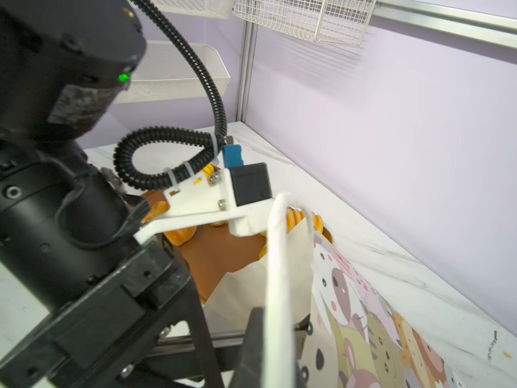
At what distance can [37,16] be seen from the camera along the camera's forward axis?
0.06 meters

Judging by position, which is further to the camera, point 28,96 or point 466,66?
point 466,66

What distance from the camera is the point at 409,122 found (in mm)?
455

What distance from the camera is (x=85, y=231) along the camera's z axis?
0.357 feet

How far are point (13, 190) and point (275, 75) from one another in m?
0.71

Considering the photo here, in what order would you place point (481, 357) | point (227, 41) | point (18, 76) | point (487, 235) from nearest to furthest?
1. point (18, 76)
2. point (481, 357)
3. point (487, 235)
4. point (227, 41)

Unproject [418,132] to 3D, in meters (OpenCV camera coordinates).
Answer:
(0.325, -0.117, 0.448)

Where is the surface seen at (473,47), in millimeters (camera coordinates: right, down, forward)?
(351, -224, 352)

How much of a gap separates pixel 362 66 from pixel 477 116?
236 mm

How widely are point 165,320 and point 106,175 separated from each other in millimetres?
80

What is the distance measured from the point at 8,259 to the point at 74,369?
0.172 feet

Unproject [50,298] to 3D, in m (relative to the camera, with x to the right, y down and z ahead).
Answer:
(-0.094, 0.044, 0.105)

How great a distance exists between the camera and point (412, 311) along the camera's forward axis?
0.40 meters

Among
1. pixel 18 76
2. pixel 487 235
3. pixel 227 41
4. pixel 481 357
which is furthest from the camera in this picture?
pixel 227 41

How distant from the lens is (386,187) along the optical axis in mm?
528

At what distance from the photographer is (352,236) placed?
0.51 metres

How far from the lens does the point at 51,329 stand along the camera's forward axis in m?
0.09

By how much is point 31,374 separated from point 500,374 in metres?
0.57

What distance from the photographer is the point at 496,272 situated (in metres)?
0.41

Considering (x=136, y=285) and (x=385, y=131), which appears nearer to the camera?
(x=136, y=285)

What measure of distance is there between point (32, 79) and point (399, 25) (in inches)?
22.03

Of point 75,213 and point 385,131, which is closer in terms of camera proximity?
point 75,213

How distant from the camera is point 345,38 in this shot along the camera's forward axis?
1.587 ft
